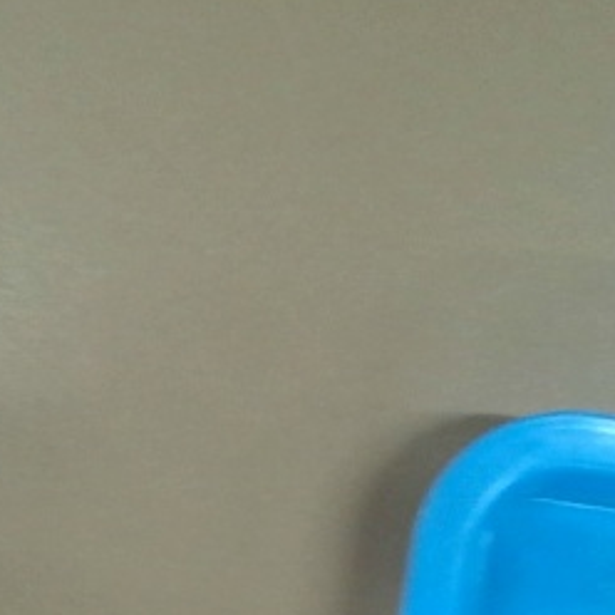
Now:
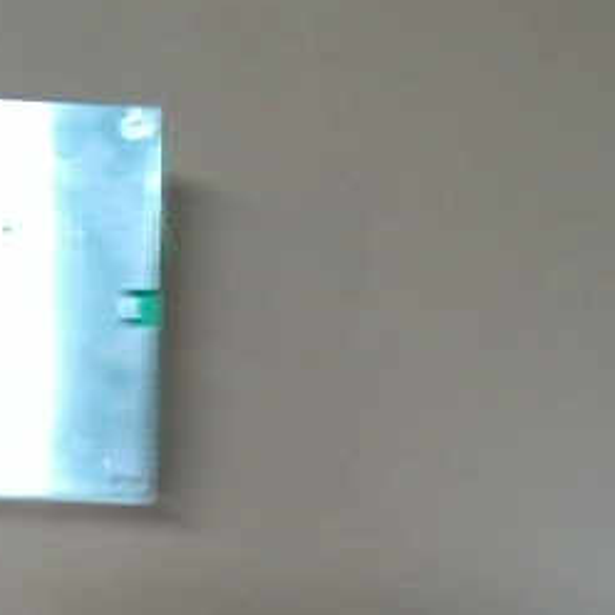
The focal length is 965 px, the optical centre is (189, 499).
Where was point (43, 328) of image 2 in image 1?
out of view
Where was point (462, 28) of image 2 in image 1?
out of view
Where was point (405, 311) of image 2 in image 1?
out of view
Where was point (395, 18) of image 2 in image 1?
out of view
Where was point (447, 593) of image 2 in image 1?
out of view
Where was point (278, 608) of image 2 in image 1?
out of view
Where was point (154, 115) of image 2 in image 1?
out of view
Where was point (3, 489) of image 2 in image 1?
out of view
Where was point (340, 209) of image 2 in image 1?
out of view
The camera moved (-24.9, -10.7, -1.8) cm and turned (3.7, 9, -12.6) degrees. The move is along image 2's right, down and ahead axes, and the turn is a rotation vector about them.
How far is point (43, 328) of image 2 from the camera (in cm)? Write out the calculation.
Same point in image 1: out of view, so can't triangulate
Depth ≈ 23.8 cm
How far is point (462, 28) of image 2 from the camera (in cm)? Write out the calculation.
Same point in image 1: out of view, so can't triangulate
Depth ≈ 28.0 cm
